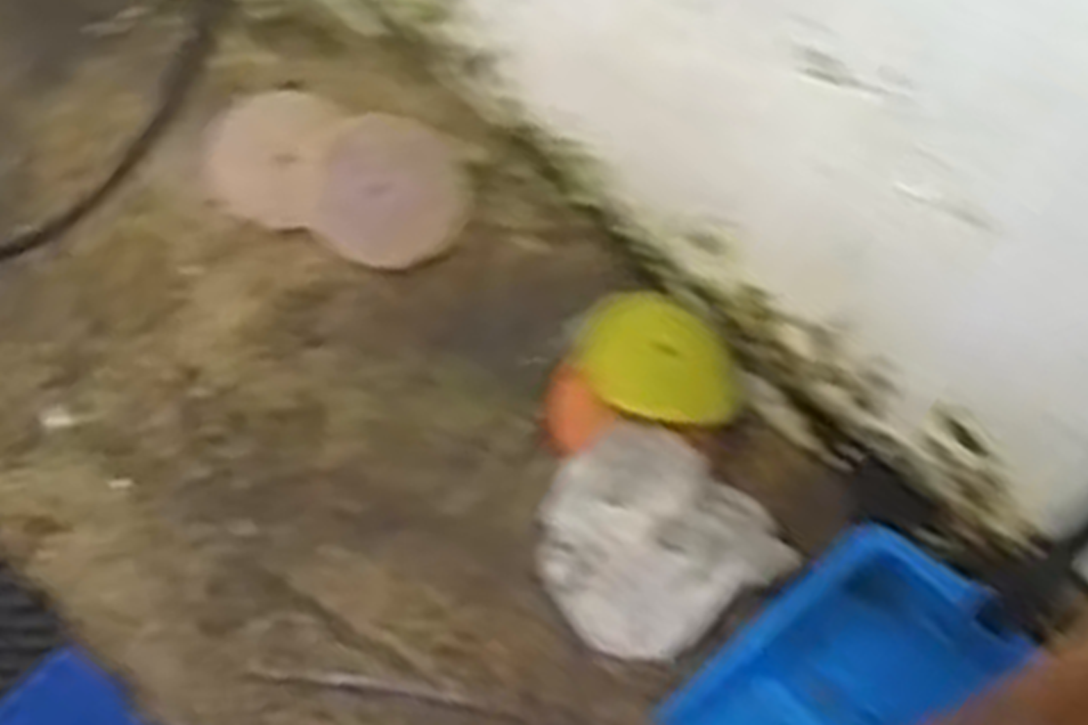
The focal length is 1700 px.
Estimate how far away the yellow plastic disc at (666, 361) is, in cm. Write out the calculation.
Edges: (568, 360), (735, 361)
Physical span ≈ 14.9 cm
Span in the image = √((735 − 568)² + (361 − 360)²) = 167 px
Distance from the camera = focal length × physical span ÷ span in the image = 1700 × 14.9 ÷ 167 = 151.7 cm
